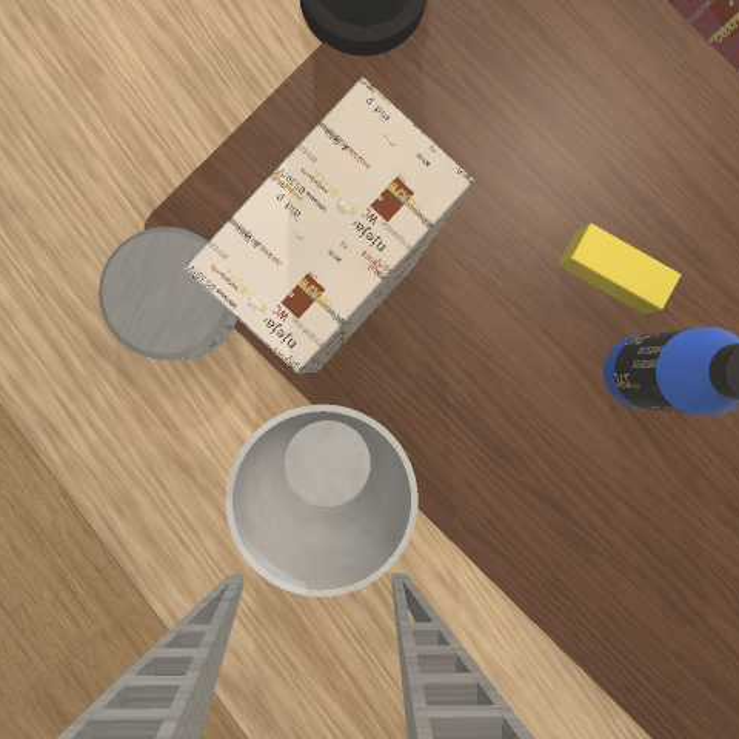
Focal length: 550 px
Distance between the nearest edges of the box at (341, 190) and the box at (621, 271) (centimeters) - 10 cm
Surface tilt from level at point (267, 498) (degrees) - 82 deg
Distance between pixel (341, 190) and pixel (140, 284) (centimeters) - 19 cm
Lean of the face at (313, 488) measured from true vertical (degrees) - 90 deg
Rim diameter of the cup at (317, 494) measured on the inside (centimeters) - 9 cm
